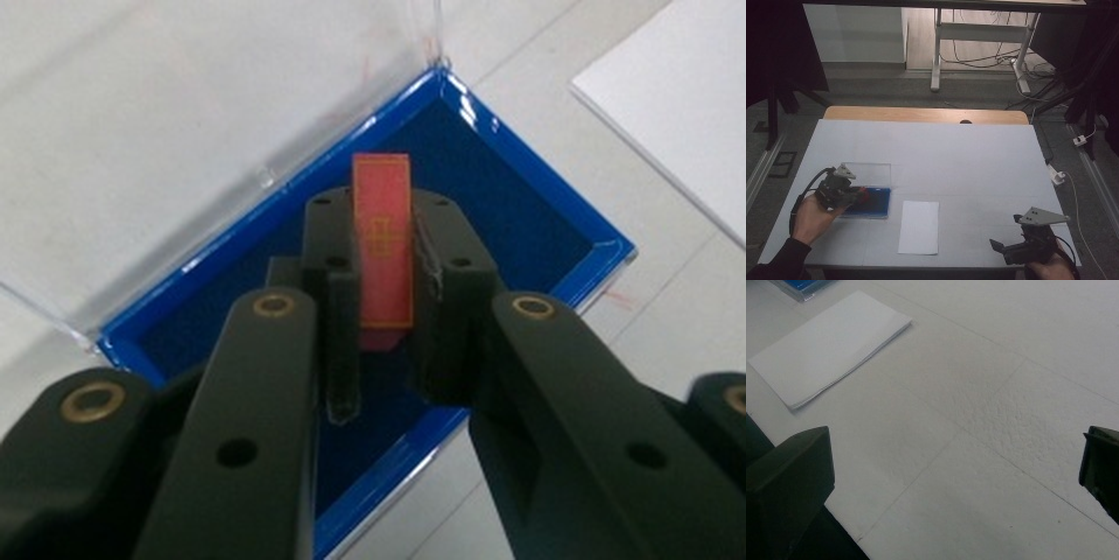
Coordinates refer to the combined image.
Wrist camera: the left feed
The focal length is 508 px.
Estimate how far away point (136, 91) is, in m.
0.171
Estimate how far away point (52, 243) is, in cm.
15.6
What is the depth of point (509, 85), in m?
0.177
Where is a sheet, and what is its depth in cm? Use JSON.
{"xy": [733, 141], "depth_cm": 17.3}
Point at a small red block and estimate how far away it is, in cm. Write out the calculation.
Pixel: (383, 248)
Edge pixels: (380, 154), (386, 348)
Size in pixels = √((386 − 380)² + (348 − 154)²) = 194 px
True size ≈ 4.1 cm
Depth = focal length × true size ÷ size in pixels = 508 × 4.1 ÷ 194 = 10.7 cm
